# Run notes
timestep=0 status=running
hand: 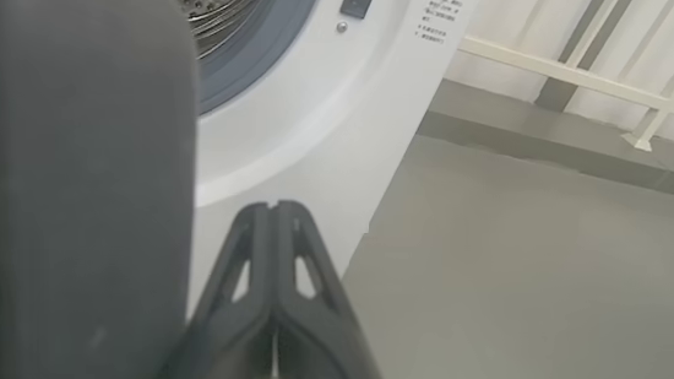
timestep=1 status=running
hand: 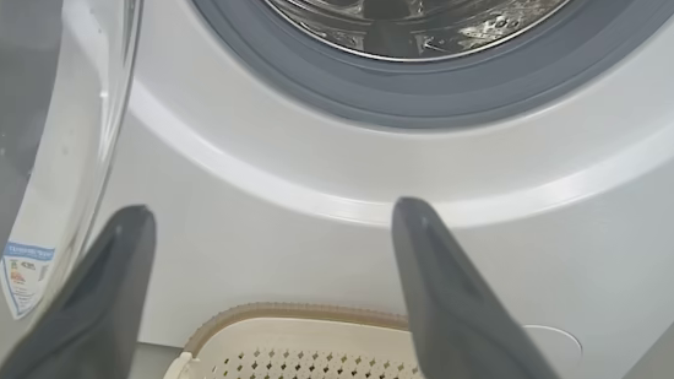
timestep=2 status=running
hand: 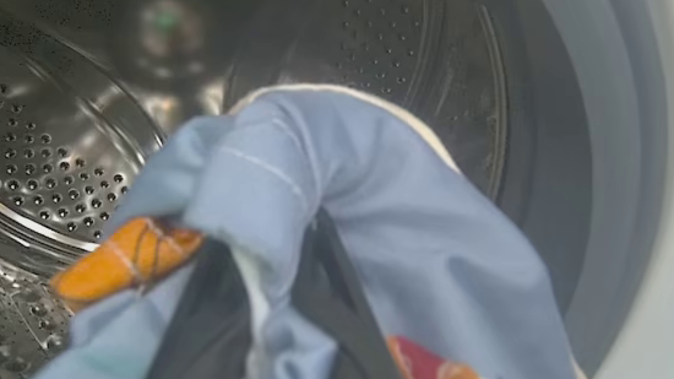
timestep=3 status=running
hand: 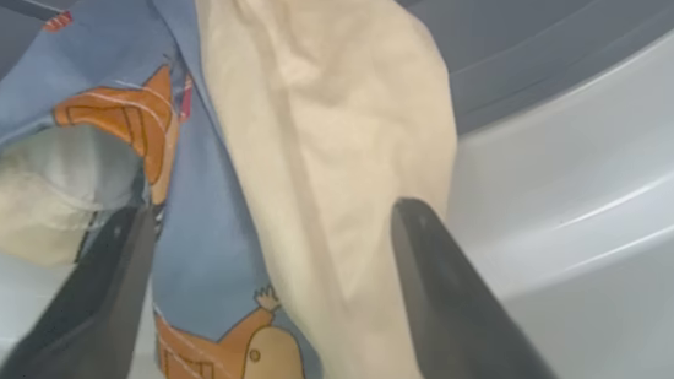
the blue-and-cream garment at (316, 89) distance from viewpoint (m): 0.15
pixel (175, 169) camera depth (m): 0.13
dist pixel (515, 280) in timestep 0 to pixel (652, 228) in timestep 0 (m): 0.60
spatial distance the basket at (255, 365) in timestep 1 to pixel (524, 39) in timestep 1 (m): 0.32
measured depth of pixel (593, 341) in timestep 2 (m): 0.22
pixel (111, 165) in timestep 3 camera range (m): 0.13
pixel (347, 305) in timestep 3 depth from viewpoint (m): 0.14
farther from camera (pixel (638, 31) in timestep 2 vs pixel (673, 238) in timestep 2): pixel (673, 238) in timestep 2
